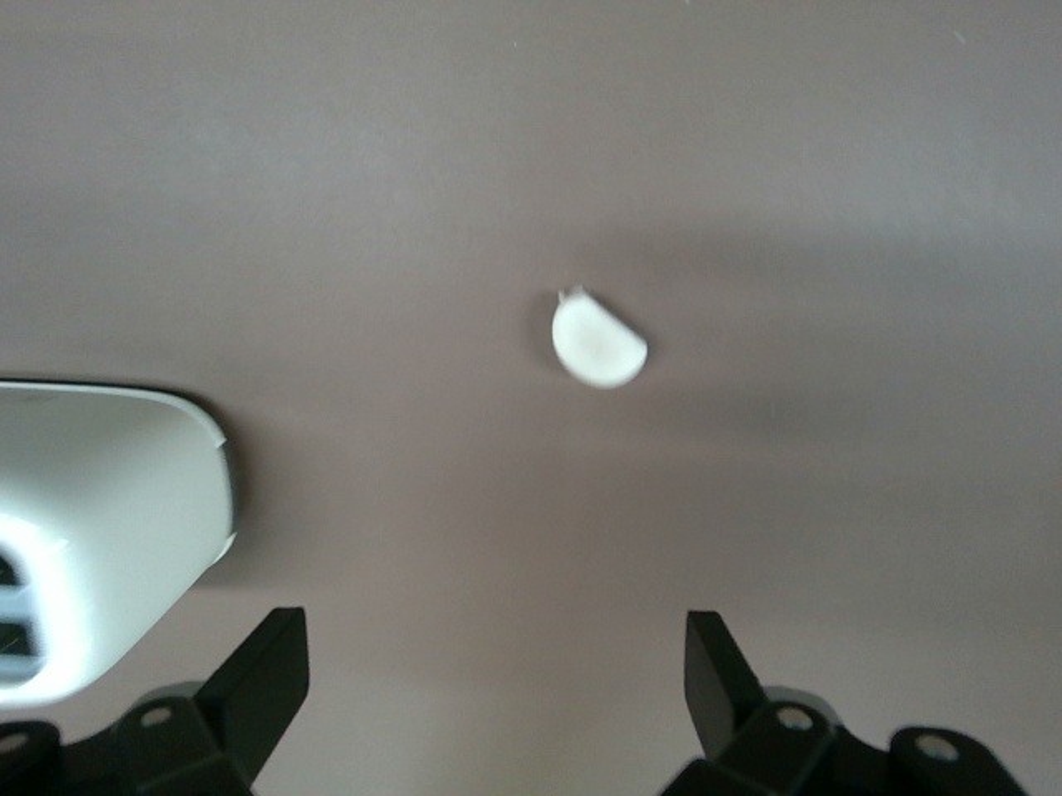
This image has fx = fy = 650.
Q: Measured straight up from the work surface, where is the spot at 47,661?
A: 0.146 m
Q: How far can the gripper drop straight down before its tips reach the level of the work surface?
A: 0.279 m
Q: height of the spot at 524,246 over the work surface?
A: 0.000 m
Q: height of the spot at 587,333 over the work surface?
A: 0.034 m
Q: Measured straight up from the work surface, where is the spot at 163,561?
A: 0.091 m
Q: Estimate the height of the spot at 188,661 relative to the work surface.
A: 0.000 m
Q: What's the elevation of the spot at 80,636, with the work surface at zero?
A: 0.145 m
